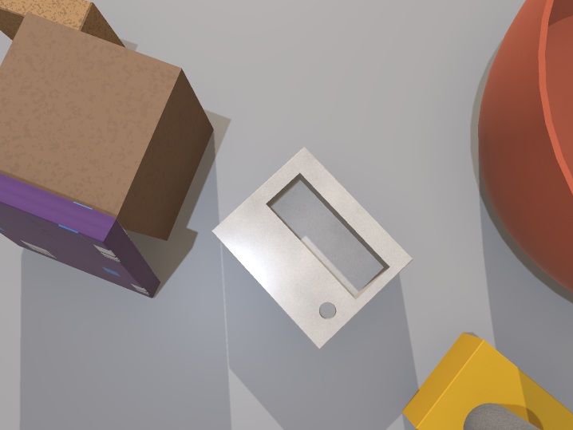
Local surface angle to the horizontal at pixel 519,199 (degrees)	85
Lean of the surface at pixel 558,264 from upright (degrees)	7
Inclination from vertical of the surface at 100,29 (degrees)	0
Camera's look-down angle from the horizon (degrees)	82
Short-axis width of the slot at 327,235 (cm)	2.6
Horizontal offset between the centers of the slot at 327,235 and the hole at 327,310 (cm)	4.1
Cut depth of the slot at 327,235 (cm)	1.6
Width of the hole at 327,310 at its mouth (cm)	0.9
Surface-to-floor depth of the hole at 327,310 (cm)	0.4
